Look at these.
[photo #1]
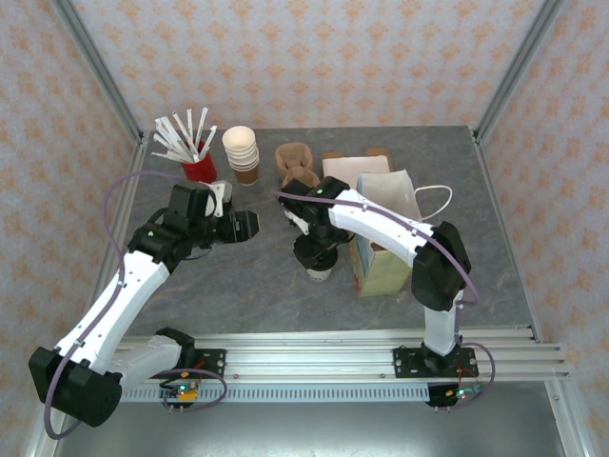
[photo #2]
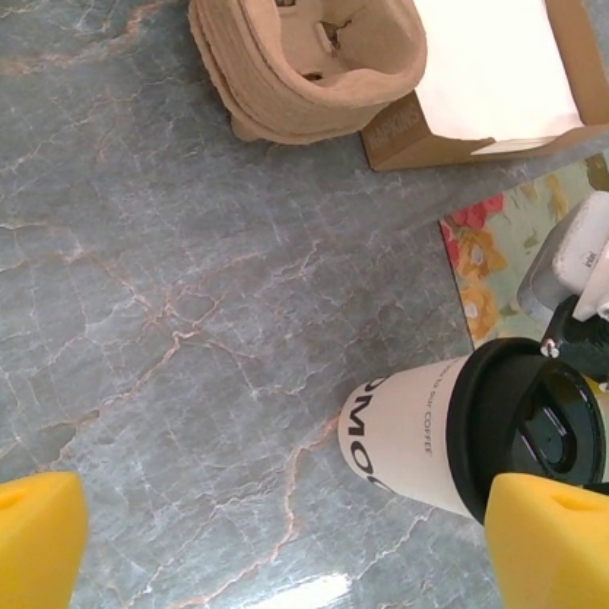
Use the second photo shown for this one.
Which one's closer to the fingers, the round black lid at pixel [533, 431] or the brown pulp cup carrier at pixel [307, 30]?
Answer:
round black lid
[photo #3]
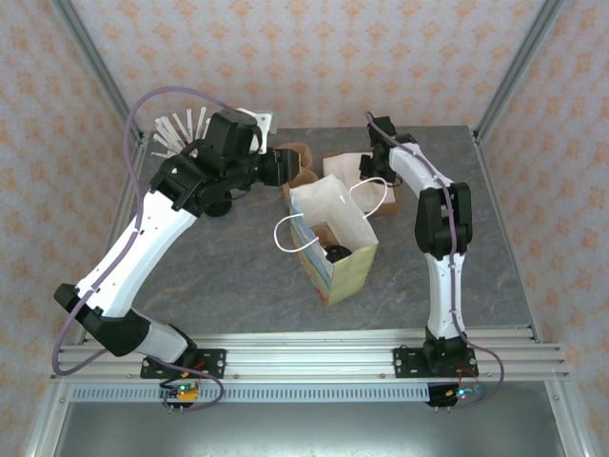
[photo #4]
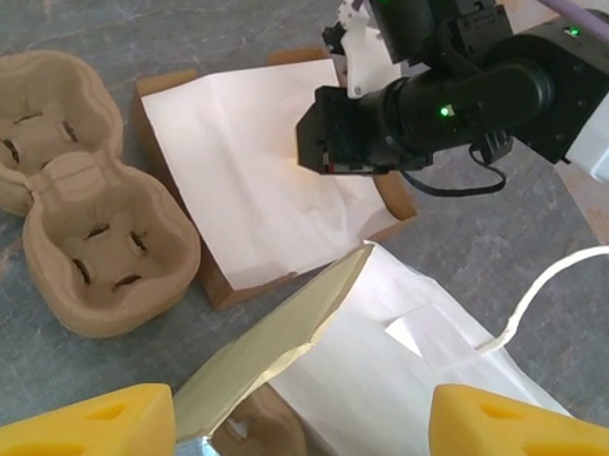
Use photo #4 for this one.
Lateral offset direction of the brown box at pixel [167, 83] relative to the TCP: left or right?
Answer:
left
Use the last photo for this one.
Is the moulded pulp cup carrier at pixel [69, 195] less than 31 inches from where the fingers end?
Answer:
Yes.
